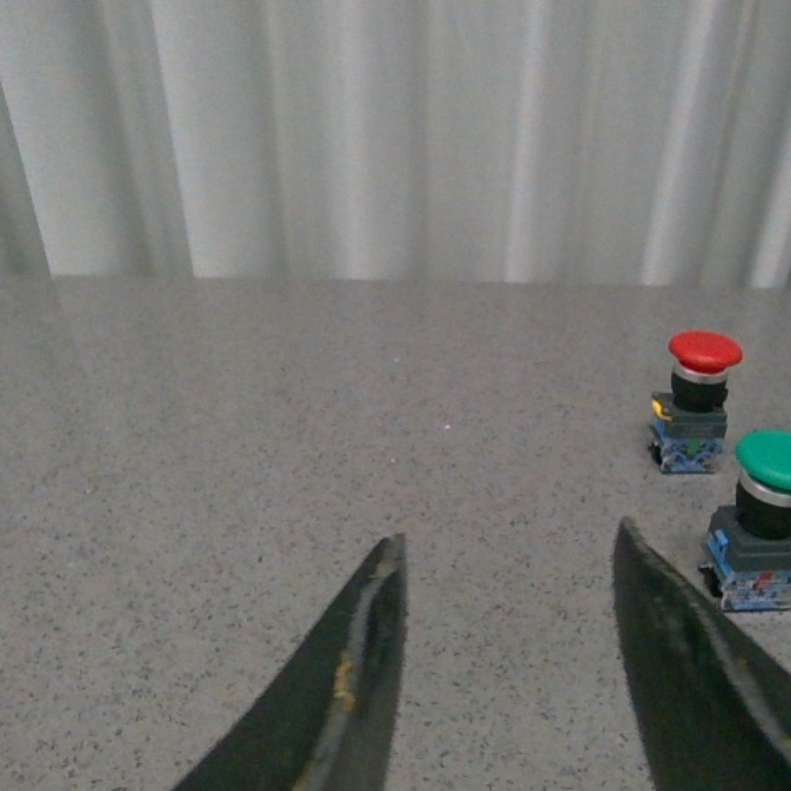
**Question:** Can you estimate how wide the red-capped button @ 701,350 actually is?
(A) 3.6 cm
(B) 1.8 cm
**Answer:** (A) 3.6 cm

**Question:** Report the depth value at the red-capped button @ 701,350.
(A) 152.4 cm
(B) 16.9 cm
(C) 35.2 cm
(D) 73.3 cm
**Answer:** (C) 35.2 cm

